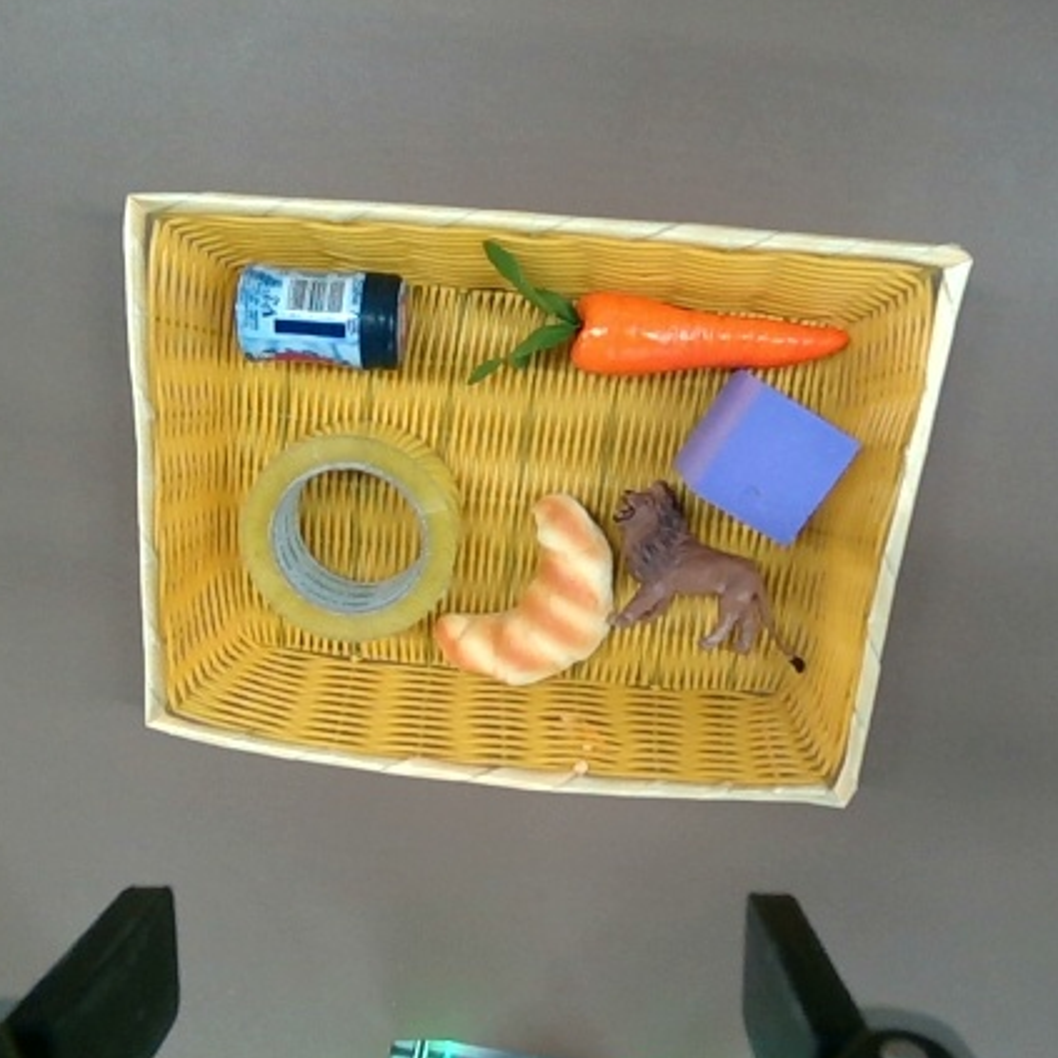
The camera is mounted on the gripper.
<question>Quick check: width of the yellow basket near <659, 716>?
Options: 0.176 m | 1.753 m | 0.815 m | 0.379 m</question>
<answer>0.379 m</answer>
